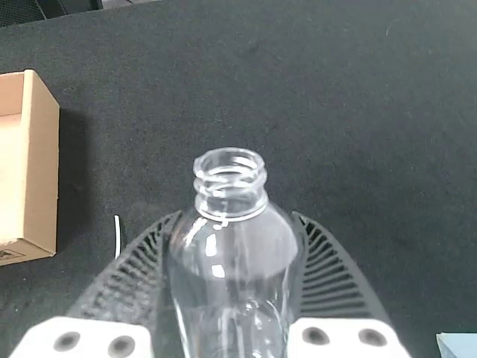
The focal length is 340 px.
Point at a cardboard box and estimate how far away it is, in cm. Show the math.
Pixel: (28, 107)
Opposite edges: (29, 70), (29, 259)
Size in pixels = 259 − 70 = 189 px
True size ≈ 16.2 cm
Depth = focal length × true size / size in pixels = 340 × 16.2 / 189 = 29.1 cm
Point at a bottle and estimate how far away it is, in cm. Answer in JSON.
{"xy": [234, 245], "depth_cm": 11.0}
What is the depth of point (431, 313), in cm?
25.4
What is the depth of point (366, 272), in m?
0.269
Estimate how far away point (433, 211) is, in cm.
29.0
